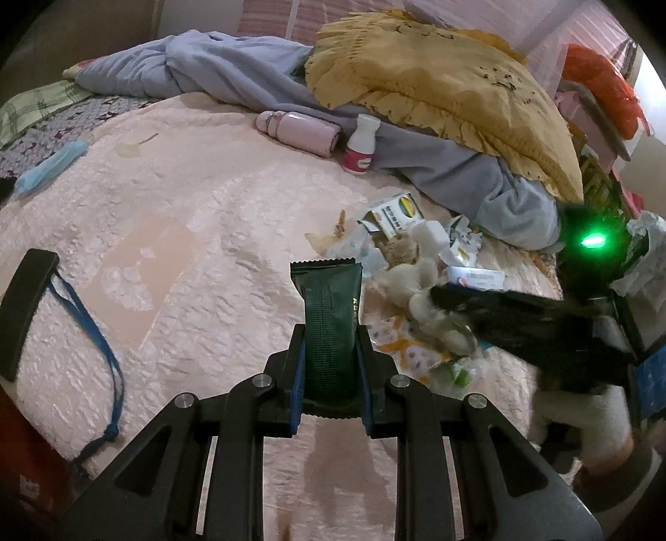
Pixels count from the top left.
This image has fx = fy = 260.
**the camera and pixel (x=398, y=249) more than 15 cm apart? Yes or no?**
yes

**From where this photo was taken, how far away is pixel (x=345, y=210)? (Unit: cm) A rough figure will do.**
36

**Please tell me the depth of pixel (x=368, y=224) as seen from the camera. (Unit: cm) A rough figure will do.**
31

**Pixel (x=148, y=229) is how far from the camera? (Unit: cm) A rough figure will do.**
23

